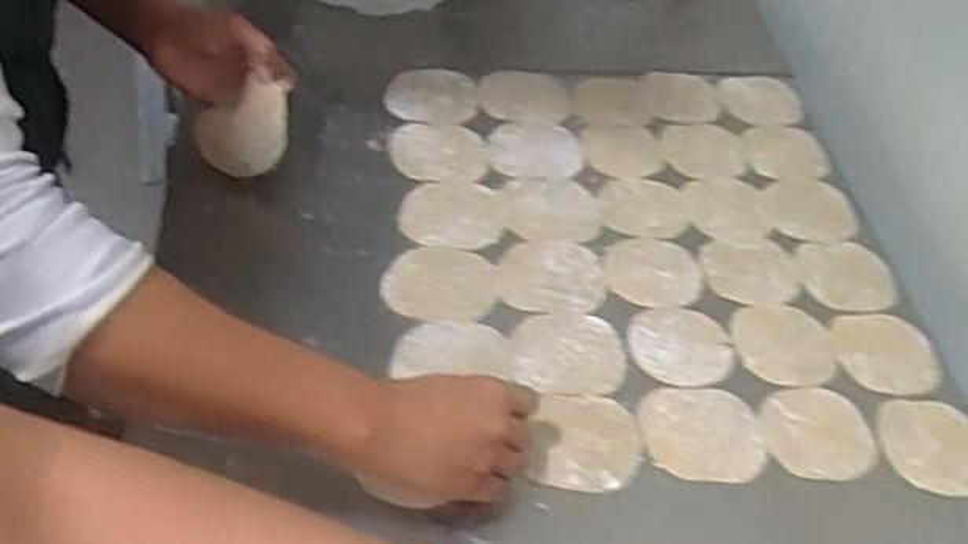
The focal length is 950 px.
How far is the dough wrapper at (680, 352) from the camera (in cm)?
72.4
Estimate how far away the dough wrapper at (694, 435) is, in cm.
67.4
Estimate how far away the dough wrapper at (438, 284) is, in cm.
75.0
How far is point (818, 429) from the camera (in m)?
0.680
